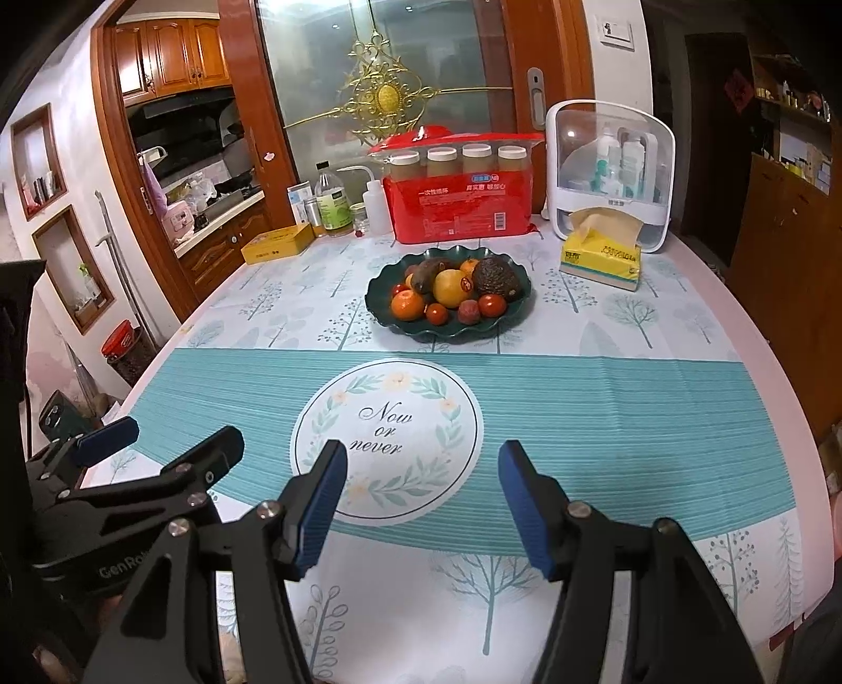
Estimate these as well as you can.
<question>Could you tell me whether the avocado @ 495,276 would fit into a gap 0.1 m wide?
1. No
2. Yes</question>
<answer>2</answer>
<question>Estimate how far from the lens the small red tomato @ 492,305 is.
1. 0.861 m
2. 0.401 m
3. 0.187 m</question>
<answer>2</answer>
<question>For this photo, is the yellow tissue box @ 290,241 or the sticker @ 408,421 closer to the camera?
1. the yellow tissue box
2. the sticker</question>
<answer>2</answer>
